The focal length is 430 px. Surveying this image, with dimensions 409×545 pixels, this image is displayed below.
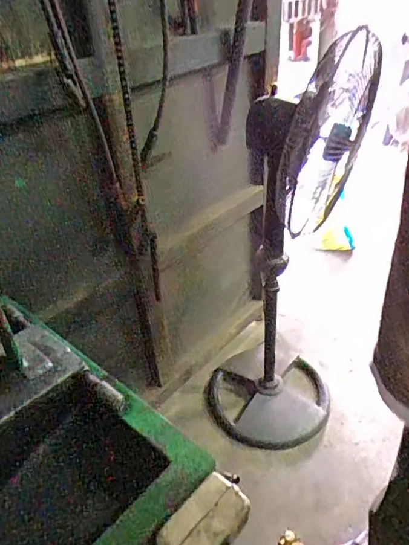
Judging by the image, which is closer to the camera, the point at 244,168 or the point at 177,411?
the point at 244,168

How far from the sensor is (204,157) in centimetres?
109.4

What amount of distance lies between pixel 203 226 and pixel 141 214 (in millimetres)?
308

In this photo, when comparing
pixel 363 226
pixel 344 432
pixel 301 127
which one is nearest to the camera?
pixel 301 127

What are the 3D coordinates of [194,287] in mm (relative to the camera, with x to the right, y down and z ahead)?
(-36, 53, 1530)

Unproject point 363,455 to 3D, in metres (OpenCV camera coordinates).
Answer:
(0.505, 0.582, 1.355)

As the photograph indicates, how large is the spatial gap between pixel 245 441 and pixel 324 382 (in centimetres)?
37.2

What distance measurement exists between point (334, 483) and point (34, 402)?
1074mm

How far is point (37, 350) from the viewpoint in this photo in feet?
2.057

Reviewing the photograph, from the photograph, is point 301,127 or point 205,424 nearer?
point 301,127

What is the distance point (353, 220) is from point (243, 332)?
856mm

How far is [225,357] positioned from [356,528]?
762 mm

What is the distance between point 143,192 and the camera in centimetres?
98.7

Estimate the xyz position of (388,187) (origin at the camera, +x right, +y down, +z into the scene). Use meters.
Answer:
(0.905, -0.418, 2.093)

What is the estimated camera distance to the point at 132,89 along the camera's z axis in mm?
557

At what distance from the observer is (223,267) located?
159.5 centimetres

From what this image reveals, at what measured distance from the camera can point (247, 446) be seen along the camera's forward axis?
1.382m

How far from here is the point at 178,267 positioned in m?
1.409

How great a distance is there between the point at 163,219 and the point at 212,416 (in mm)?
701

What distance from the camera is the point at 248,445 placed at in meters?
1.386

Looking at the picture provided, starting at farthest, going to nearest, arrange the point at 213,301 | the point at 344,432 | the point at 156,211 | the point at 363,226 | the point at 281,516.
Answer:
the point at 363,226, the point at 213,301, the point at 344,432, the point at 281,516, the point at 156,211

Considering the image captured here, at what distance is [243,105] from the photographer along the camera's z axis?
114.2cm

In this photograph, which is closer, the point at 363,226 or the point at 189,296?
the point at 189,296
